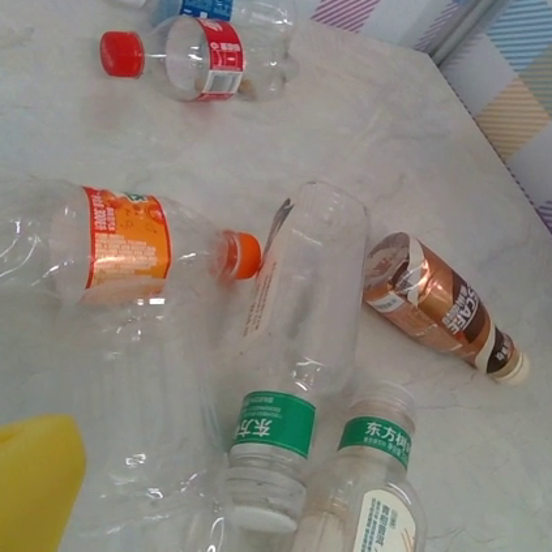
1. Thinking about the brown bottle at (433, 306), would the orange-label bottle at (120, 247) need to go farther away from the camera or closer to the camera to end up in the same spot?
Farther.
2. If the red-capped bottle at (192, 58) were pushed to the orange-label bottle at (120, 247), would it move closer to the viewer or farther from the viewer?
Closer.
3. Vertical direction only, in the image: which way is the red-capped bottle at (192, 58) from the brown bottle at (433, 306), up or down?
Up.
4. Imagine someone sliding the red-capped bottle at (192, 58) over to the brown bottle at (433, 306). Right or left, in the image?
Right.
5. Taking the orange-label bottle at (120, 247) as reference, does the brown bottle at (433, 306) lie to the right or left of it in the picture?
Right.
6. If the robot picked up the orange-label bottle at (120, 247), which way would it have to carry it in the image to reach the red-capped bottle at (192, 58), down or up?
Up.
